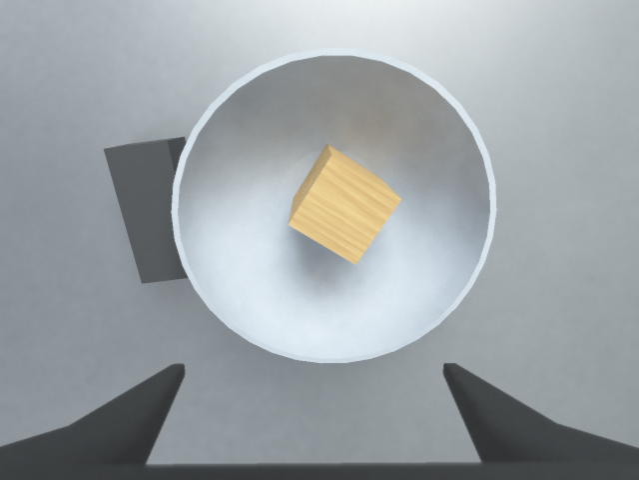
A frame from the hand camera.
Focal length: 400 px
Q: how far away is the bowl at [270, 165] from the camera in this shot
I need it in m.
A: Looks like 0.237 meters.
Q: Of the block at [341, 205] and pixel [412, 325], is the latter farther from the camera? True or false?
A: True.
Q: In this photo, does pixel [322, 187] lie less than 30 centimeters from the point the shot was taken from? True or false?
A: True.
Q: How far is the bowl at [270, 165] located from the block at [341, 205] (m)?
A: 0.070 meters
